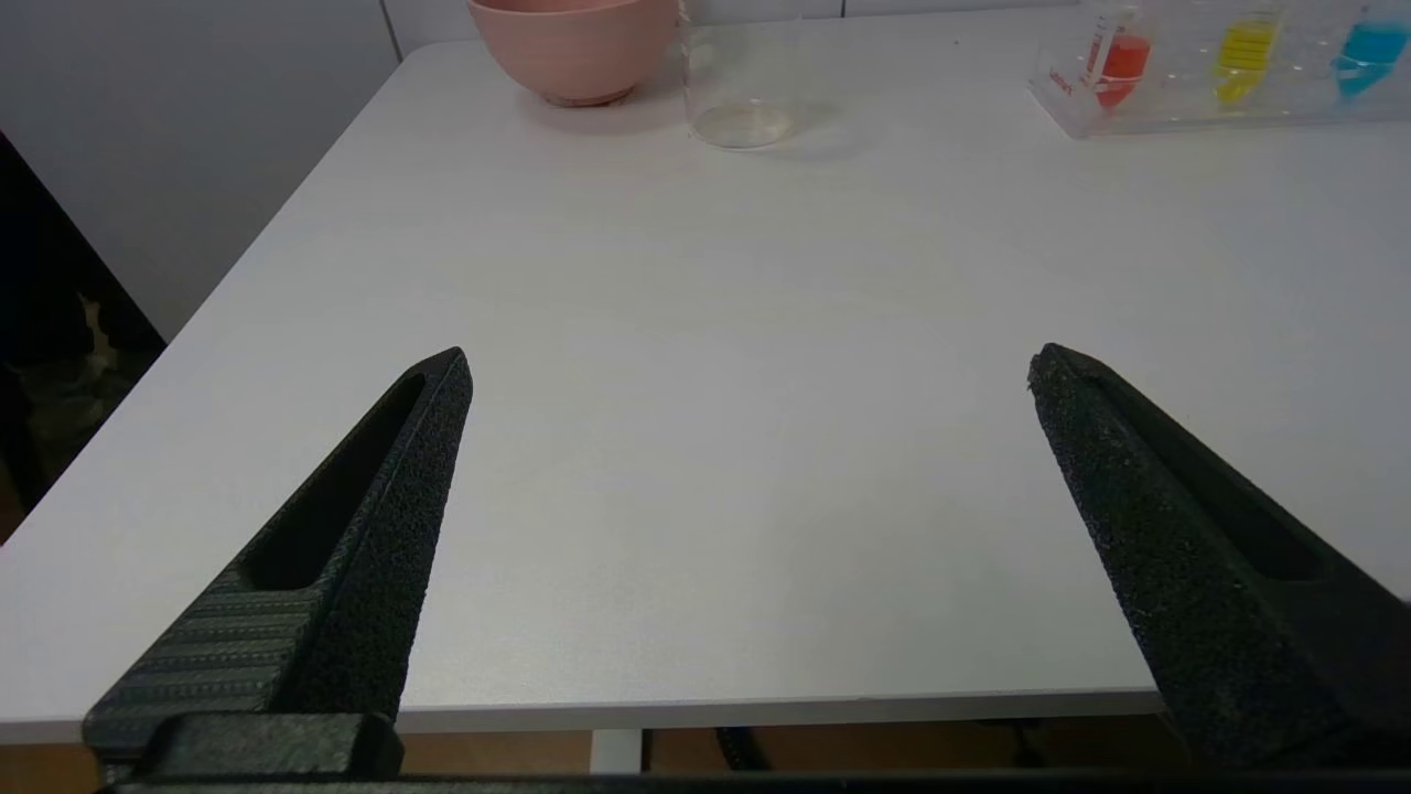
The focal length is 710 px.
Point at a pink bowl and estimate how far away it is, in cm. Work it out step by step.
Position in the image: (580, 47)
Endpoints: (491, 52), (663, 52)
Apparent size = 663 − 491 = 172 px
Actual size ≈ 11.6 cm
Distance = focal length × actual size ÷ apparent size = 710 × 11.6 ÷ 172 = 47.9 cm
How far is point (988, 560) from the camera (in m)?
0.236
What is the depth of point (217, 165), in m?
0.735
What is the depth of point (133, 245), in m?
0.806
